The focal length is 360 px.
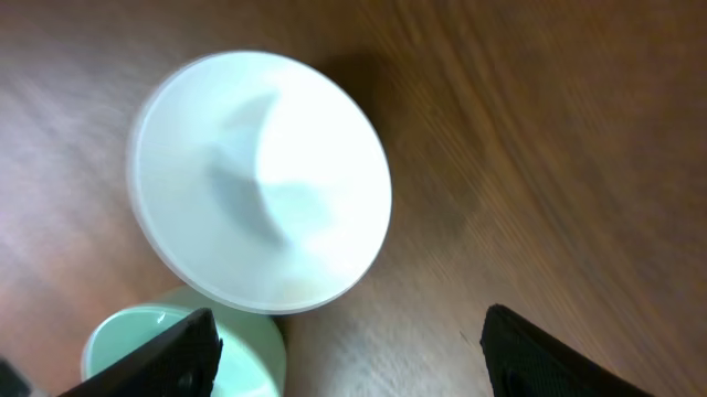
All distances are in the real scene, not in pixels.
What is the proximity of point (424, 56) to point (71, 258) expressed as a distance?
0.869ft

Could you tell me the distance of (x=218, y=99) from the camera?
17.9cm

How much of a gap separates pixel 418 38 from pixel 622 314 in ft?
0.63

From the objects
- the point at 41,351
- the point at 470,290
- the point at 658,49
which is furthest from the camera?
the point at 41,351

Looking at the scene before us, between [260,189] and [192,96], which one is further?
[260,189]

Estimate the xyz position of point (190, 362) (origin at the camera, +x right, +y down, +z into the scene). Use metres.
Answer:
(-0.036, 0.036, 0.079)

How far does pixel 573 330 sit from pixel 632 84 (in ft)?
0.45

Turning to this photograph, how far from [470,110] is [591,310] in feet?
0.44

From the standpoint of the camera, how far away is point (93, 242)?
238 millimetres

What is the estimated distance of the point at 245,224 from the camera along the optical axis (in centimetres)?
21.2

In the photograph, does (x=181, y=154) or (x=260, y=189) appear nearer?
(x=181, y=154)

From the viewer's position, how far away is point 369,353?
0.23 m

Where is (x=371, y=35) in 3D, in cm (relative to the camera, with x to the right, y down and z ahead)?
(0.9, -8.2, 17.9)

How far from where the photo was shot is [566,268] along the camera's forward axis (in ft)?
0.65

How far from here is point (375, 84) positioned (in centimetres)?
18.5

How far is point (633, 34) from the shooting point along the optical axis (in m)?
0.16

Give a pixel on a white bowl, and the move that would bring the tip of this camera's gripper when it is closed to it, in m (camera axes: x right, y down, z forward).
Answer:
(260,193), offset (-0.054, -0.037, 0.115)

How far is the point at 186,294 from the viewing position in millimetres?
217
